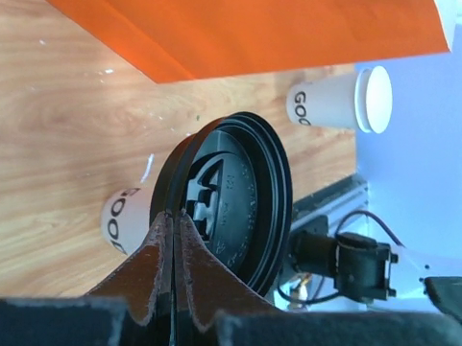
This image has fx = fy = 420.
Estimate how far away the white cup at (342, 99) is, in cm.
56.7
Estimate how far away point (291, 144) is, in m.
0.648
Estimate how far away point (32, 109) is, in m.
0.343
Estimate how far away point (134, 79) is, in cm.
41.9
